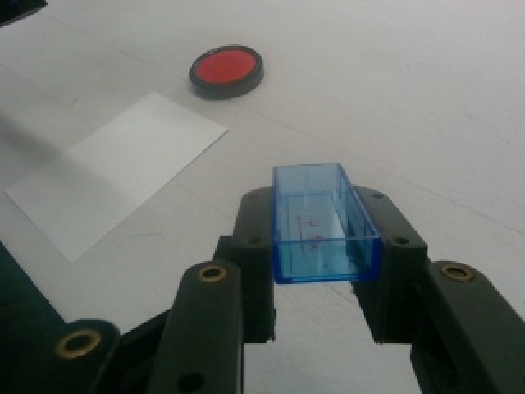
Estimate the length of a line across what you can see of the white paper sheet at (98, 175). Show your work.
Physical size ≈ 14.4 cm
Opposite edges: (40, 226), (179, 106)
Size in the image = √((179 − 40)² + (226 − 106)²) = 184 px
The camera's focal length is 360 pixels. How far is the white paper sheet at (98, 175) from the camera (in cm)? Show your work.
Depth = focal length × physical size ÷ size in the image = 360 × 14.4 ÷ 184 = 28.2 cm
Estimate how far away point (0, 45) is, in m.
0.434
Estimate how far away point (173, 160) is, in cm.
27.6
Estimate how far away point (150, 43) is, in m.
0.396
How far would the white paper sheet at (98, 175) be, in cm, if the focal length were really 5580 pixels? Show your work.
Depth = focal length × physical size ÷ size in the image = 5580 × 14.4 ÷ 184 = 436.7 cm
